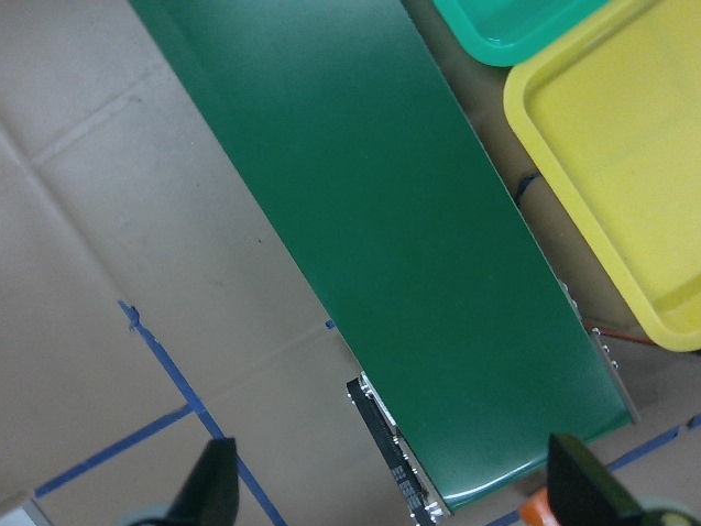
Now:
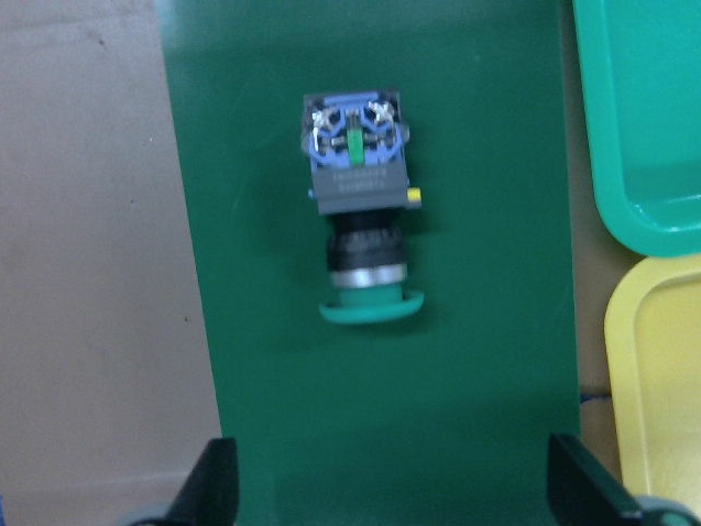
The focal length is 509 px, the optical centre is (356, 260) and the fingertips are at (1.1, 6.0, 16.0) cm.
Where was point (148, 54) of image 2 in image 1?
[169, 92]
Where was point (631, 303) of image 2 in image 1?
[518, 106]
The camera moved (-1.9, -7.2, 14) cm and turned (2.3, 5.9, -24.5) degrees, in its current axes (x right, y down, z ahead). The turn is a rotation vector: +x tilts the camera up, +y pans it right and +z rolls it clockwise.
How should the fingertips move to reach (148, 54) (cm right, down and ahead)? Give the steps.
Match in image 1: (169, 92)
Lens distortion: small
Corrected for the turn = (169, 92) rotated by (-2.3, -5.9, 24.5) degrees = (198, 34)
Parallax in x = 198 - 148 = 50 px
Pixels from centre = 198 - 356 = -158 px
Depth = (focal length * move right - pixels from centre * move ahead) / parallax = (509 * (-1.9) - (-158) * 14) / 50 = (-967.1 - (-2212)) / 50 = 1244.9 / 50 = 24.9 cm
Right of the camera = (x - centre x) * depth / focal length = (148 - 356) * 24.9 / 509 = -10.2 cm
Down from the camera = (y - centre y) * depth / focal length = (54 - 260) * 24.9 / 509 = -10.1 cm
Offset = (right, down, depth) - fingertips = (-10.2, -10.1, 24.9) - (1.1, 6.0, 16.0) = (-11.3, -16.1, 8.9) cm
Between the fingers? no
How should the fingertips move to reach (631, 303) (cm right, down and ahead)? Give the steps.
Match in image 1: (518, 106)
Lens distortion: small
Corrected for the turn = (518, 106) rotated by (-2.3, -5.9, 24.5) degrees = (505, 199)
Parallax in x = 505 - 631 = -126 px
Pixels from centre = 505 - 356 = 149 px
Depth = (focal length * move right - pixels from centre * move ahead) / parallax = (509 * (-1.9) - 149 * 14) / (-126) = (-967.1 - 2086) / (-126) = -3053.1 / (-126) = 24.2 cm
Right of the camera = (x - centre x) * depth / focal length = (631 - 356) * 24.2 / 509 = 13.1 cm
Down from the camera = (y - centre y) * depth / focal length = (303 - 260) * 24.2 / 509 = 2.0 cm
Offset = (right, down, depth) - fingertips = (13.1, 2.0, 24.2) - (1.1, 6.0, 16.0) = (12.0, -4.0, 8.2) cm
Between the fingers? no
